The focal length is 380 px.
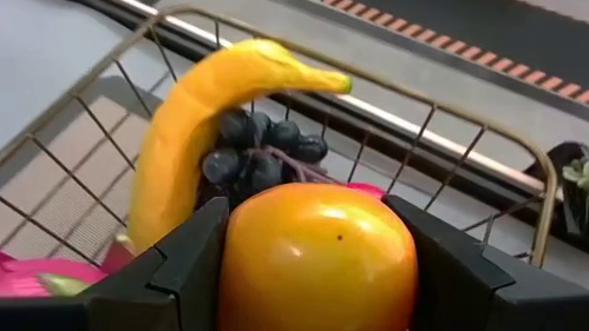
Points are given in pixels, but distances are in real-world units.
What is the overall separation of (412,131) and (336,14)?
4.896 ft

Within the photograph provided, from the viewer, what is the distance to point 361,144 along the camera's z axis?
1.021 ft

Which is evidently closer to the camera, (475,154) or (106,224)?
(106,224)

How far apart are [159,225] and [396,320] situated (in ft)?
0.552

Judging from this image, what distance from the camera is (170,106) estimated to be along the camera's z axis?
206mm

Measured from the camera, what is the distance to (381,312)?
0.075m

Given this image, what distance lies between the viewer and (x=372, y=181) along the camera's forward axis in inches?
11.92

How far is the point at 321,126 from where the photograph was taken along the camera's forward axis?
1.057ft

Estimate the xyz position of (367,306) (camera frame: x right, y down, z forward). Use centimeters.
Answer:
(1.4, 2.7, 7.4)

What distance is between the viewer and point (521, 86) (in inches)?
58.64

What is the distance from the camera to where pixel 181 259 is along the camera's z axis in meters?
0.070

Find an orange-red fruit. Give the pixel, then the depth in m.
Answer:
[315, 267], 0.074 m

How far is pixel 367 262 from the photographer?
7.5 cm

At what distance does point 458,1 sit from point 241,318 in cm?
199.0

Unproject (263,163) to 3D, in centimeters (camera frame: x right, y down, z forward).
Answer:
(-1.6, -0.1, 20.4)

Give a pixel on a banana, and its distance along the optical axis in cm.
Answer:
[192, 120], 20.5 cm

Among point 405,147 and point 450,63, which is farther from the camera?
point 450,63

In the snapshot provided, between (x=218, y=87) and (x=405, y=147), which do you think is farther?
(x=405, y=147)
